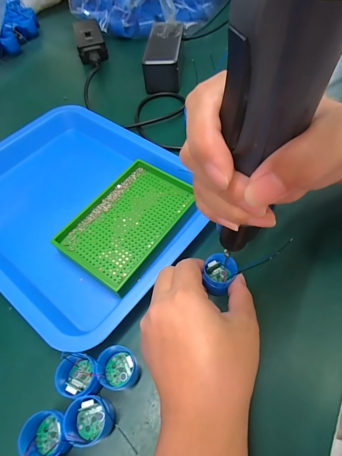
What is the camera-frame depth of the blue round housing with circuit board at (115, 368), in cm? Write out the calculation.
Opposite edges: (118, 345), (118, 391)
Physical size across the line of sight ≈ 3.6 cm
Apparent size = 391 − 345 = 46 px
Focal length ≈ 280 px
Distance = focal length × physical size / apparent size = 280 × 3.6 / 46 = 21.9 cm
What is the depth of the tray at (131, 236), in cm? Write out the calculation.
Opposite edges: (167, 173), (86, 270)
Physical size across the line of sight ≈ 13.5 cm
Apparent size = √((167 − 86)² + (270 − 173)²) = 126 px
Distance = focal length × physical size / apparent size = 280 × 13.5 / 126 = 30.0 cm
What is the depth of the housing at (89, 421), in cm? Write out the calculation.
Opposite edges: (63, 421), (115, 421)
Physical size across the line of sight ≈ 3.8 cm
Apparent size = 115 − 63 = 52 px
Distance = focal length × physical size / apparent size = 280 × 3.8 / 52 = 20.5 cm
